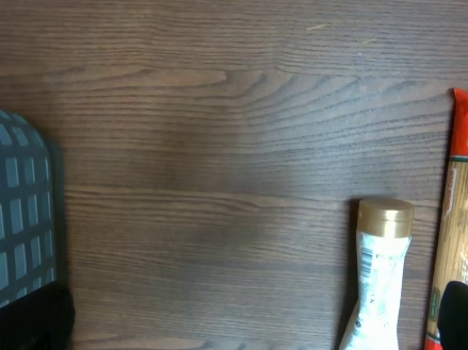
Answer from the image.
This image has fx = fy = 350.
**How much farther forward along the tool axis is the tube located at (369, 347) than the fingertips?**
5.9 inches

**does the tool need to go right to center on the tube located at (369, 347)
Answer yes or no.**
yes

**how far up or down should you move the gripper, in its own frame, to line up on the tube located at (369, 347)?**
8.3 inches down

